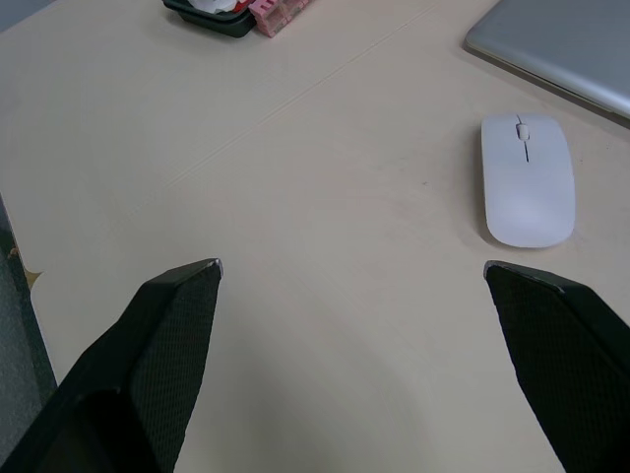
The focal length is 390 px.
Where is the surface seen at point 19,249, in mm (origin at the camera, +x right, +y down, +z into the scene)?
(-282, 13, 368)

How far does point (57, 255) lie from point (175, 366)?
1.148ft

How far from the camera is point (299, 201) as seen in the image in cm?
31.5

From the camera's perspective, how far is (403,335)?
247mm

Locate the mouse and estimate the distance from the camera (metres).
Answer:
(528,180), 0.267 metres

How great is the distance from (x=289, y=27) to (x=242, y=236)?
0.254m

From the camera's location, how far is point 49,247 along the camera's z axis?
35.8 cm

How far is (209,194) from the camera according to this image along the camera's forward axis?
13.43 inches

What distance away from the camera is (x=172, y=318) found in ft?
0.229

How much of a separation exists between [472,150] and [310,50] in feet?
0.662

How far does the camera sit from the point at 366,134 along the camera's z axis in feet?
1.086

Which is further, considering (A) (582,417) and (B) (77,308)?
(B) (77,308)

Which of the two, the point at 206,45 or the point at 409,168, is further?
the point at 206,45

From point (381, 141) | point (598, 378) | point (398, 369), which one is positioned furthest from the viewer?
point (381, 141)

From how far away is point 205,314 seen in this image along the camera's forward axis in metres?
0.089

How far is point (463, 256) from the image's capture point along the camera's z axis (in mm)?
263

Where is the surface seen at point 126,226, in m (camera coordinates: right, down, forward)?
(-0.168, -0.009, 0.347)

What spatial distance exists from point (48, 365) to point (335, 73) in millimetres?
358
